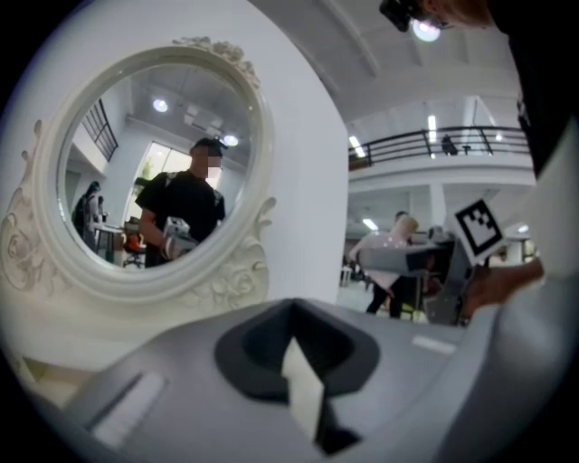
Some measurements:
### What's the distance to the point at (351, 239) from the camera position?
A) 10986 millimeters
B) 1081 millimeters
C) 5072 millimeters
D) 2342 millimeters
C)

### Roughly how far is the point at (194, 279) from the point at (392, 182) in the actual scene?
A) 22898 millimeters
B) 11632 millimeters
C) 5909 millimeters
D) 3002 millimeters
D)

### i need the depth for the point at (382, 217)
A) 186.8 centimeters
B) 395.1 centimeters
B)

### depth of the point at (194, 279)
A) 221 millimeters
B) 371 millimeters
A)

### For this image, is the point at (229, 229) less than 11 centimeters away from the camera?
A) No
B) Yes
A)

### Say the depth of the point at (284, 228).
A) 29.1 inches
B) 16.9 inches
B)

